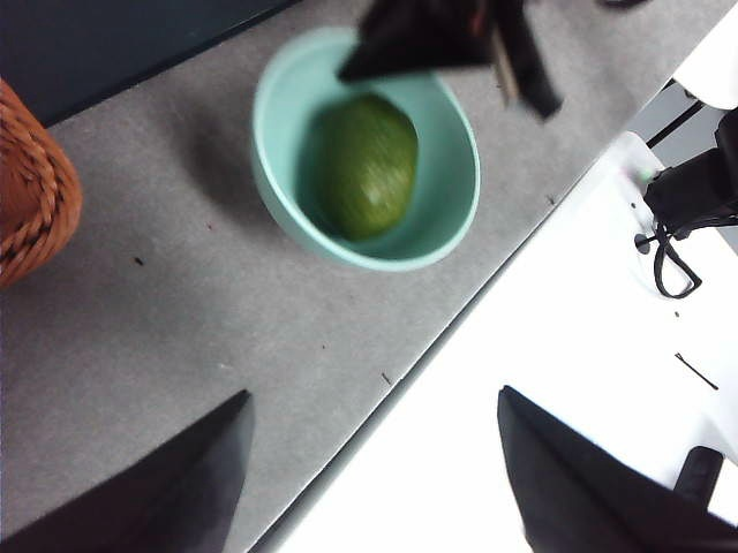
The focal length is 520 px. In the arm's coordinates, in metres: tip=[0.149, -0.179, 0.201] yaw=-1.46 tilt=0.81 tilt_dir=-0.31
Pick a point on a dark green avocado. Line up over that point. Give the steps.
Dark green avocado: at (367, 167)
Going straight down, the gripper lands at: (244, 446)
Gap right in the image ≈ 0.037 m
Gap up in the image ≈ 0.135 m
Image right, in the arm's axes = (cos(yaw), sin(yaw)) = (cos(-1.46), sin(-1.46)) = (0.111, -0.994)
Image up, in the arm's axes = (-sin(yaw), cos(yaw)) = (0.994, 0.111)
Move = gap right × image right + gap up × image up = 0.037 × (0.111, -0.994) + 0.135 × (0.994, 0.111) = (0.138, -0.022) m
Target = tip + move = (0.149, -0.179) + (0.138, -0.022) = (0.287, -0.201) m
Length of the move = √(0.138² + (-0.022)²) = 0.140 m
Lined up before moving (within 0.02 m)? 0.140 ≥ 0.02, so no
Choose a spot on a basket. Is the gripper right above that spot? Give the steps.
Basket: at (35, 184)
Going straight down, the gripper lands at: (244, 446)
Gap right in the image ≈ -0.106 m
Gap up in the image ≈ 0.097 m
Image right, in the arm's axes = (cos(yaw), sin(yaw)) = (cos(-1.46), sin(-1.46)) = (0.111, -0.994)
Image up, in the arm's axes = (-sin(yaw), cos(yaw)) = (0.994, 0.111)
Move = gap right × image right + gap up × image up = -0.106 × (0.111, -0.994) + 0.097 × (0.994, 0.111) = (0.085, 0.116) m
Target = tip + move = (0.149, -0.179) + (0.085, 0.116) = (0.234, -0.063) m
Length of the move = √(0.085² + 0.116²) = 0.144 m
Lined up (within 0.02 m)? 0.144 ≥ 0.02, so no
